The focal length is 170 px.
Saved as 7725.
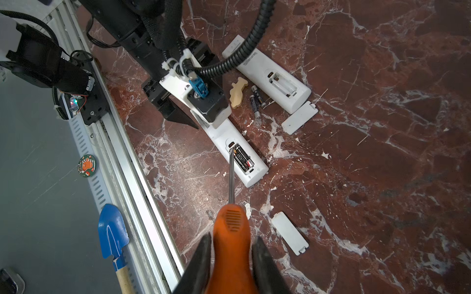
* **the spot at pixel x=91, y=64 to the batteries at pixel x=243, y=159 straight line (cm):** 46.8
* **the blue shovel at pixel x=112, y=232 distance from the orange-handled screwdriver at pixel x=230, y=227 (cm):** 35.9
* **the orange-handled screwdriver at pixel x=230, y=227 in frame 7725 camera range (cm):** 9.1
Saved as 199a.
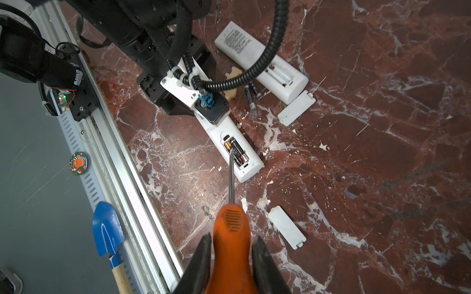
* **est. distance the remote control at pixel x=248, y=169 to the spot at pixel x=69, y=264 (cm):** 43.0
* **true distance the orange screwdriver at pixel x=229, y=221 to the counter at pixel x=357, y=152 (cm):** 25.5
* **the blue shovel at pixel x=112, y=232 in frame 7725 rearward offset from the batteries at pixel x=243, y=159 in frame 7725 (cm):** 4.6
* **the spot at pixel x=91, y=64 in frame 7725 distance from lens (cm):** 43.5
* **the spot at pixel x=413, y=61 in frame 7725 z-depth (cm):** 26.6
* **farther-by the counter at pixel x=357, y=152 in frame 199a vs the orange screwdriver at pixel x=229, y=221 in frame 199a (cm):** 16.0
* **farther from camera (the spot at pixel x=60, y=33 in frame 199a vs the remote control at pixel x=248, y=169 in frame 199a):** spot at pixel x=60, y=33 in frame 199a
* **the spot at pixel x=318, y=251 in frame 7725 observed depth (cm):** 25.9
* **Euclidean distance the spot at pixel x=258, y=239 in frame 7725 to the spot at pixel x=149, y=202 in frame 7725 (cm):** 32.6
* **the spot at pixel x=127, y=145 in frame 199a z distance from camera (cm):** 35.6
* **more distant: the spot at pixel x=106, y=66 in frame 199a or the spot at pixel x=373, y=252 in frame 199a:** spot at pixel x=106, y=66 in frame 199a
